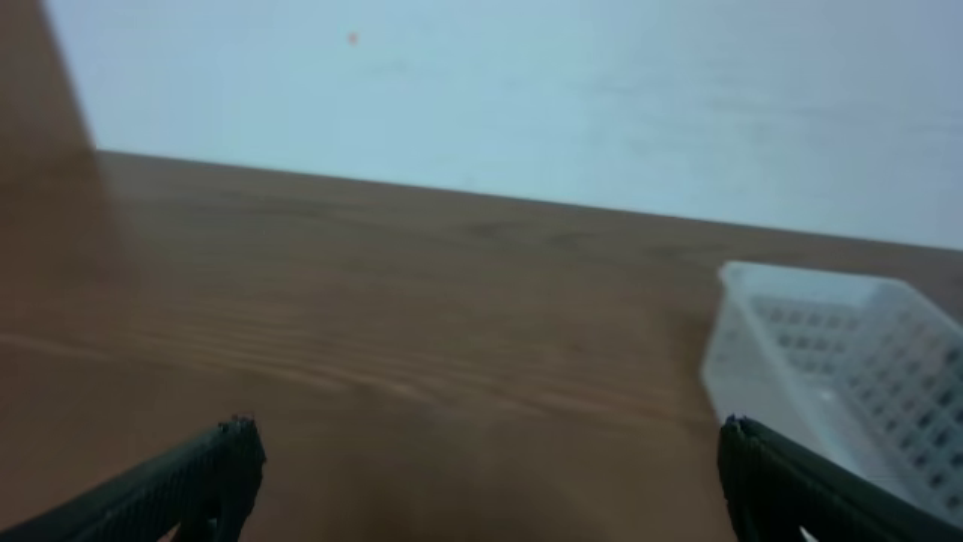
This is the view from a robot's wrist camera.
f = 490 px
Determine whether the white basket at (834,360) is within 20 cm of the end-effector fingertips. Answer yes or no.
No

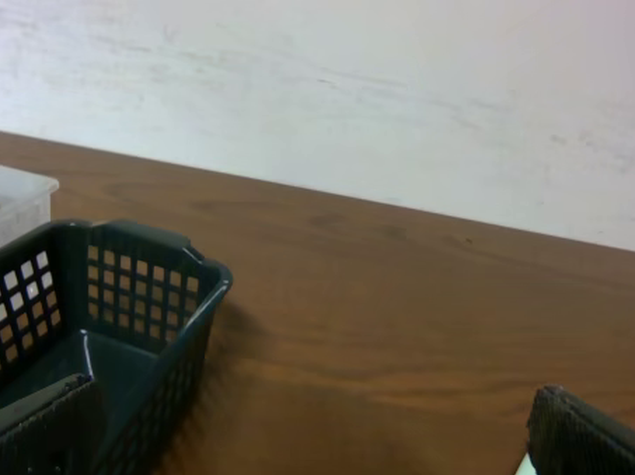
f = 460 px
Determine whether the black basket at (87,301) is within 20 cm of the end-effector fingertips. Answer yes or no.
No

